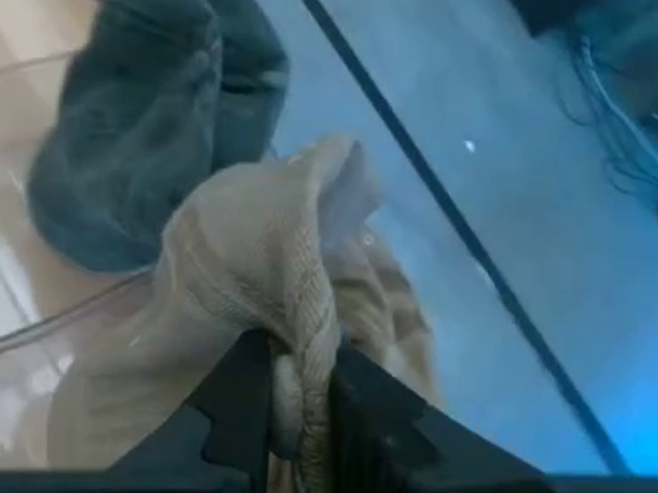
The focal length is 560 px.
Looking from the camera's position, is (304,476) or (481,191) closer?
(304,476)

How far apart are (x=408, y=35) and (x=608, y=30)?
3.843 feet

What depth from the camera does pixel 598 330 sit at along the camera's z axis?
2.24 m

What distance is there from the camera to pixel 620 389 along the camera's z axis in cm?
219.3

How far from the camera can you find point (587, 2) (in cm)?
260.8

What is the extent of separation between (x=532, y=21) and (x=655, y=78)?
80.0 cm

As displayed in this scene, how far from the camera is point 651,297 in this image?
2.49 m

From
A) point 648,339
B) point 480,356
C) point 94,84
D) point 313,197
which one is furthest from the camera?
point 648,339

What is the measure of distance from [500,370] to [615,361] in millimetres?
594

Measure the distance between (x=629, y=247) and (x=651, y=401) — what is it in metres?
0.63

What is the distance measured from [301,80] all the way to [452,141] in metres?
0.63

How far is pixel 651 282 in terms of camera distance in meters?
2.53

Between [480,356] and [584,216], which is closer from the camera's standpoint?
[480,356]

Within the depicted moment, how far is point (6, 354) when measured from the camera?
0.36 meters

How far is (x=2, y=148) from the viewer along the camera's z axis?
0.41m

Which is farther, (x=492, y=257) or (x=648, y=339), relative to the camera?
(x=648, y=339)

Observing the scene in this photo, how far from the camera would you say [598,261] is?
2387 mm

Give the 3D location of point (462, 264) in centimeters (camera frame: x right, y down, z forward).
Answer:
(43.5, 6.3, 197.1)

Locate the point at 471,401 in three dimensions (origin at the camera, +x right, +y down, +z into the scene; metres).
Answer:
(0.429, 0.479, 1.798)

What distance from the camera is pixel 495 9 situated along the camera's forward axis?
2.61 meters

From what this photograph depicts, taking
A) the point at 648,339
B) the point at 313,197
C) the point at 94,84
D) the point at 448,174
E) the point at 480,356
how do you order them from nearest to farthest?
the point at 313,197, the point at 94,84, the point at 480,356, the point at 448,174, the point at 648,339

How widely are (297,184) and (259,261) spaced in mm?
16

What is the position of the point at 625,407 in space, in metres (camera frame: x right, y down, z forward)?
(1.052, 0.580, 2.177)
